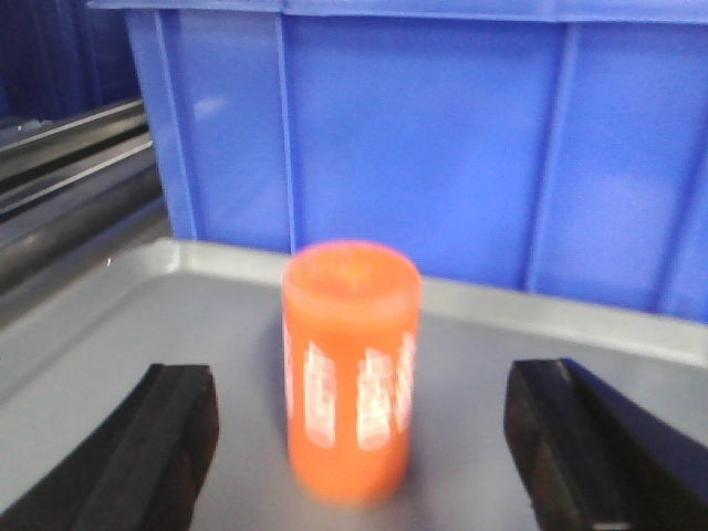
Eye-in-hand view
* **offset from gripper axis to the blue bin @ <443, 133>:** 4.8 centimeters right; 2.5 centimeters up
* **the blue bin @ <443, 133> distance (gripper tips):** 19.0 centimeters
